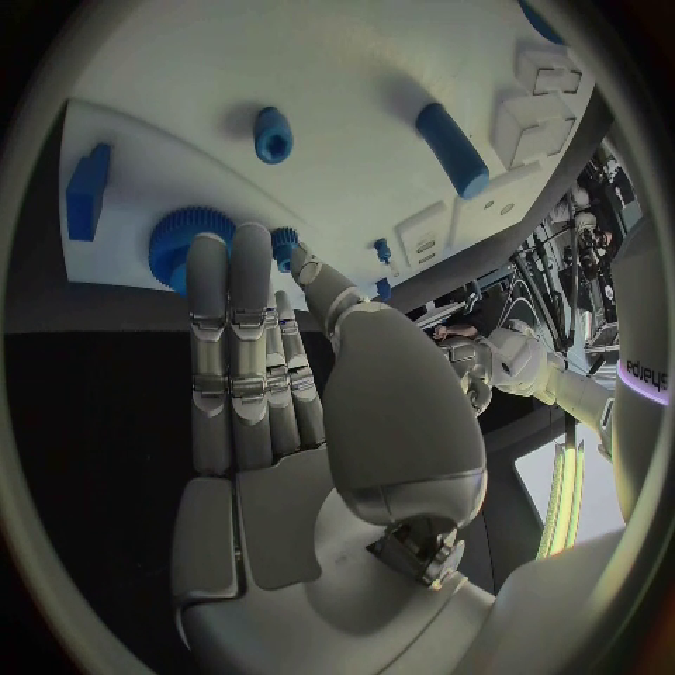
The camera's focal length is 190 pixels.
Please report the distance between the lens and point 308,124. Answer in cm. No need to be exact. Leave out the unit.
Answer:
6
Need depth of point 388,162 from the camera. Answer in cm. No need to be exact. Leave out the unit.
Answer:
9
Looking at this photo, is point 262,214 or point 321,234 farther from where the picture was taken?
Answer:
point 321,234
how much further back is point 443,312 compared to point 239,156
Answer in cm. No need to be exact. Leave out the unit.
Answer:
133
